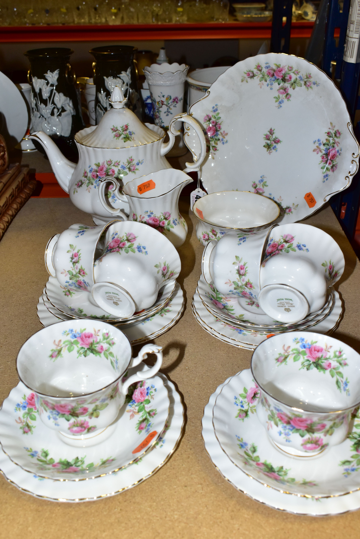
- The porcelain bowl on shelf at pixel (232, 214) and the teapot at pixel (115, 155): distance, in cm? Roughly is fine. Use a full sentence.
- As the crow flies, the porcelain bowl on shelf at pixel (232, 214) to the teapot at pixel (115, 155) is 16 centimetres.
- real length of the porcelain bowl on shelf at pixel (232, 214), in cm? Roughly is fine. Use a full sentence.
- At full length, the porcelain bowl on shelf at pixel (232, 214) measures close to 10 centimetres.
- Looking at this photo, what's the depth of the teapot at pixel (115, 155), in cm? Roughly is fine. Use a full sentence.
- As far as I can tell, the teapot at pixel (115, 155) is 77 centimetres from the camera.
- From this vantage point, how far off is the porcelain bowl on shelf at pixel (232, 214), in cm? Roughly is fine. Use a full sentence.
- The porcelain bowl on shelf at pixel (232, 214) is at a depth of 76 centimetres.
